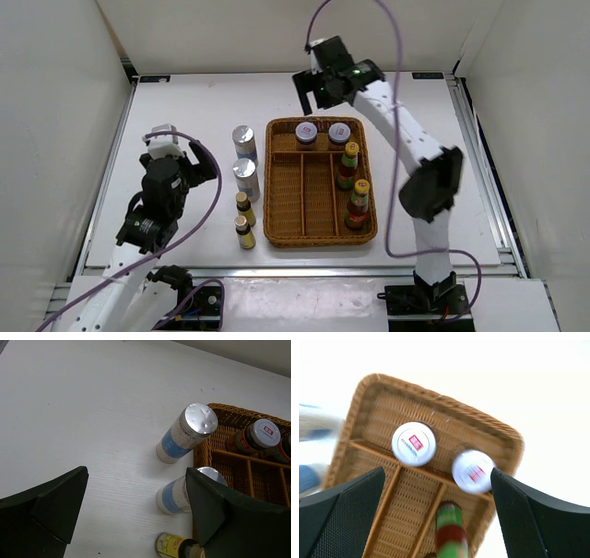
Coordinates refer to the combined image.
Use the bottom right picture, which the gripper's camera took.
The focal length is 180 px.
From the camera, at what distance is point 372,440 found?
0.340 meters

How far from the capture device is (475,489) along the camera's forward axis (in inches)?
10.40

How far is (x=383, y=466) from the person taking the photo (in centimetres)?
35.1

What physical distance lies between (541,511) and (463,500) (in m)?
0.307

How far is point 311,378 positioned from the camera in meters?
0.324

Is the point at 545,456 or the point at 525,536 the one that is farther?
the point at 545,456

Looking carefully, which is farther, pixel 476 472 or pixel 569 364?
pixel 569 364

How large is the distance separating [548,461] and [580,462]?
7.0cm

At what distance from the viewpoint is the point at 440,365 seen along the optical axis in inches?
12.90

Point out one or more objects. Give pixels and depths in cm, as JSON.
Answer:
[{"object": "jars", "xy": [413, 443], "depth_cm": 24.9}]

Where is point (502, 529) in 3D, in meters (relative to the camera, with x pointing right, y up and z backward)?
(0.039, -0.052, -0.119)

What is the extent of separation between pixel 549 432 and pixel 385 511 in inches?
14.50

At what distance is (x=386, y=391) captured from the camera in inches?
12.63

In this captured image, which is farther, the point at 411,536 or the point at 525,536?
the point at 411,536

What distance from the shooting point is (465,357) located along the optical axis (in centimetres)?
32.7

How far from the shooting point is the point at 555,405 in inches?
13.70

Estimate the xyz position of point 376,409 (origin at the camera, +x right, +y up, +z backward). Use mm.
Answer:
(-127, 79, -332)
